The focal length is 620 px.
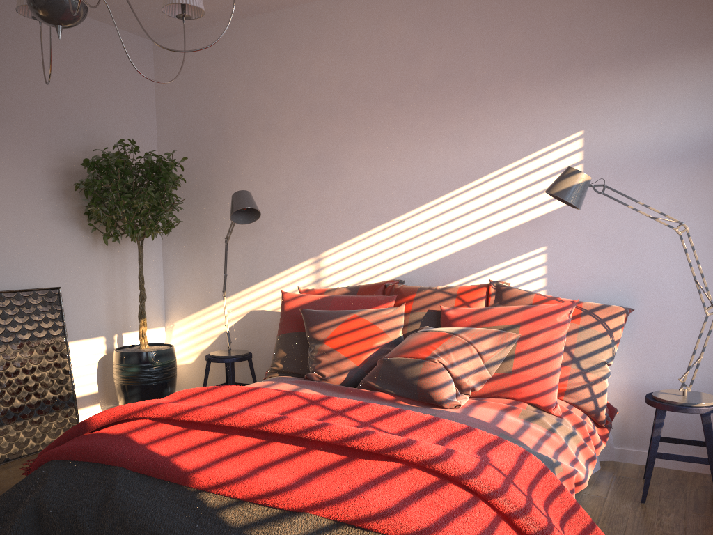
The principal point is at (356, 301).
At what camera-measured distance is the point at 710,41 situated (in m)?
3.13

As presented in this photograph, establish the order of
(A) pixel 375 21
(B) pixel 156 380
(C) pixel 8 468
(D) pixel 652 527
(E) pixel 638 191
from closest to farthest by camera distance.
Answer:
1. (D) pixel 652 527
2. (E) pixel 638 191
3. (C) pixel 8 468
4. (A) pixel 375 21
5. (B) pixel 156 380

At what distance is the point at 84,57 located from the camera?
14.4 feet

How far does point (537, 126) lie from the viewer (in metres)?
3.57

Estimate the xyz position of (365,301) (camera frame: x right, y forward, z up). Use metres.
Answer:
(0.06, 3.70, 0.00)

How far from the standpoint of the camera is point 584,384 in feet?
10.0

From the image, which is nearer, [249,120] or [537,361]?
[537,361]

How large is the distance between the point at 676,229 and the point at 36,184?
3844mm

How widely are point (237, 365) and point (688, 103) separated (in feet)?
11.3

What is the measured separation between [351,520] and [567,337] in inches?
72.5

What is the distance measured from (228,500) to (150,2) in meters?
3.58

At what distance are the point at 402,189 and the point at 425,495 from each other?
2.56 meters

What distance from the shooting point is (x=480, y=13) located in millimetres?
3666

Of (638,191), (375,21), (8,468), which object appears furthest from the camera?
(375,21)

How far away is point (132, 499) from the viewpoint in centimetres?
208

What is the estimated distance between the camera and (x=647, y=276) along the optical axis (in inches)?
132

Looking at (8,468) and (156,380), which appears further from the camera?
(156,380)

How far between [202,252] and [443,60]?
2.32 meters

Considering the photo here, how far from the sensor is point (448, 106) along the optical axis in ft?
12.5

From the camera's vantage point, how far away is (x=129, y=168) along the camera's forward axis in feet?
13.8

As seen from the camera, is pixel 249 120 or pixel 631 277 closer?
pixel 631 277

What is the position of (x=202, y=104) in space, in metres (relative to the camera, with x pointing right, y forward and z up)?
(-1.18, 4.74, 1.52)

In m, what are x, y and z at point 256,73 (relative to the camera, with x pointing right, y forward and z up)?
(-0.73, 4.48, 1.65)
